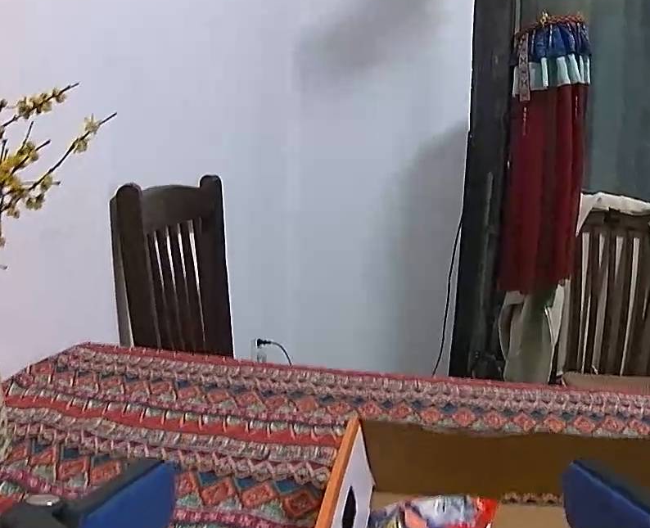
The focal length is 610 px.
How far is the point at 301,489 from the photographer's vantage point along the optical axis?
51.3cm

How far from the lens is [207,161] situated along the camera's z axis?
134.4 centimetres

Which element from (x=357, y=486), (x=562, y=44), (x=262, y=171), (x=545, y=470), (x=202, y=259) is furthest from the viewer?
(x=262, y=171)

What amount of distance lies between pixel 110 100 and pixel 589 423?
83.5cm

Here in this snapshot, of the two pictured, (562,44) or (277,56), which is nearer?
(562,44)

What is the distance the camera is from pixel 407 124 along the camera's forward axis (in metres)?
2.003

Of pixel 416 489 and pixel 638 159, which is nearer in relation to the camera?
pixel 416 489

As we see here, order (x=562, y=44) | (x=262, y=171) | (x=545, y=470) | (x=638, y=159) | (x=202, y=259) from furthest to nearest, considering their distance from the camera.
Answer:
(x=638, y=159) → (x=262, y=171) → (x=562, y=44) → (x=202, y=259) → (x=545, y=470)

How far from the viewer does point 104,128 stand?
90.7 cm

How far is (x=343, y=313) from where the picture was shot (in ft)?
6.903

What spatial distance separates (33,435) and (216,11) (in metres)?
1.034

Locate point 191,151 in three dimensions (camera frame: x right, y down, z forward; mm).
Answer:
(-282, -237, 1255)

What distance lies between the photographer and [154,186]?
1100 millimetres

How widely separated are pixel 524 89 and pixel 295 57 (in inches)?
30.06

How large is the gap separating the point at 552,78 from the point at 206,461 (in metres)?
1.380

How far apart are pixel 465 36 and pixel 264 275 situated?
1041mm

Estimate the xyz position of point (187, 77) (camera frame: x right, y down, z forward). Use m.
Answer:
(-0.284, -0.382, 1.192)

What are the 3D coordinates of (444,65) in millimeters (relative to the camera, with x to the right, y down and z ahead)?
(390, -674, 1961)

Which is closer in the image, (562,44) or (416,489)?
(416,489)

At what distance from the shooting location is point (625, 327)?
1662 mm

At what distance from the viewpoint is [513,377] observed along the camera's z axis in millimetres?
1756

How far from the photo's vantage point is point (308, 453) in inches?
22.56

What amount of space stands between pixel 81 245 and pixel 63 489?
47.8cm
